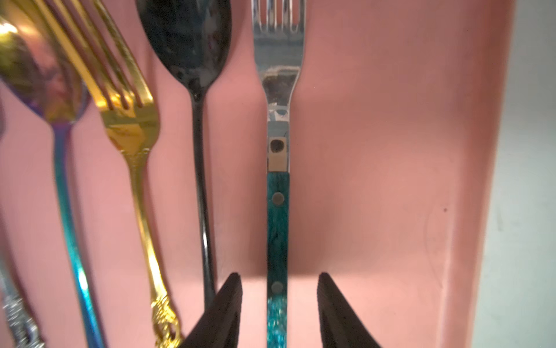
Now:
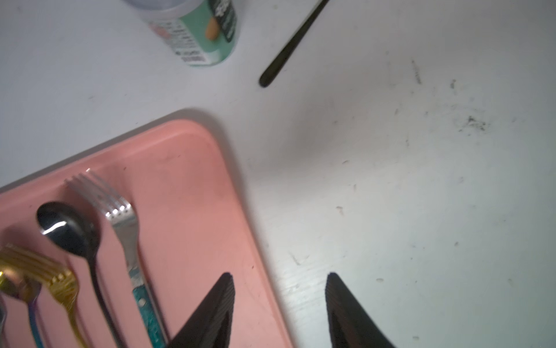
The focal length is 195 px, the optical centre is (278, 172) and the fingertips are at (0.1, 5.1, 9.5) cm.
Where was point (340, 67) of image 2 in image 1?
out of view
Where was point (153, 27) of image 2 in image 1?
out of view
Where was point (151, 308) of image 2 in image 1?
[285, 214]
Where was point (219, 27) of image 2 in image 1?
out of view
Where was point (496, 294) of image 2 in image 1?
out of view
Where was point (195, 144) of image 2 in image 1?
out of view
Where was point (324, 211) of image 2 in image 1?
out of view
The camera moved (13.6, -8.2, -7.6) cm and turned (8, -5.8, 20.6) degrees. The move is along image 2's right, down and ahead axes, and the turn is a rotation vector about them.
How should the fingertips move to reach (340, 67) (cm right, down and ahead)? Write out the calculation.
In image 1: out of view, so can't triangulate
Depth ≈ 17.7 cm
Right of the camera ≈ 5.6 cm
Down from the camera ≈ -8.9 cm
Offset = (right, down, depth) - fingertips = (5.6, -8.9, 17.7) - (0.1, 5.1, 9.5) = (5.5, -14.0, 8.2) cm
Between the fingers? no
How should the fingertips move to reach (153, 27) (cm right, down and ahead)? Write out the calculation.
In image 1: out of view, so can't triangulate
Depth ≈ 13.1 cm
Right of the camera ≈ -8.5 cm
Down from the camera ≈ -9.1 cm
Offset = (right, down, depth) - fingertips = (-8.5, -9.1, 13.1) - (0.1, 5.1, 9.5) = (-8.6, -14.2, 3.6) cm
Between the fingers? no
